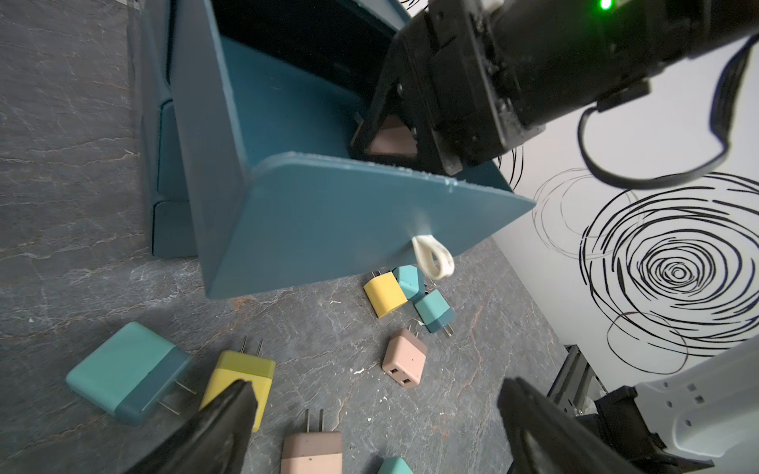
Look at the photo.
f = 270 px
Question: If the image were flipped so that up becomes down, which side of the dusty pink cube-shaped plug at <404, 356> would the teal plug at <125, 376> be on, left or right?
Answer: left

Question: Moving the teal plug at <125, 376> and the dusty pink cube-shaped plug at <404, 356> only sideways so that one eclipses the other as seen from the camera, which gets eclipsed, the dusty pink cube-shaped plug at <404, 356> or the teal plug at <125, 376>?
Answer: the dusty pink cube-shaped plug

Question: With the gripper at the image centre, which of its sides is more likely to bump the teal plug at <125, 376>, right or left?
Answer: left

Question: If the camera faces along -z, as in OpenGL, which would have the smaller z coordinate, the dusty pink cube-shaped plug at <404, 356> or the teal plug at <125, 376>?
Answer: the dusty pink cube-shaped plug

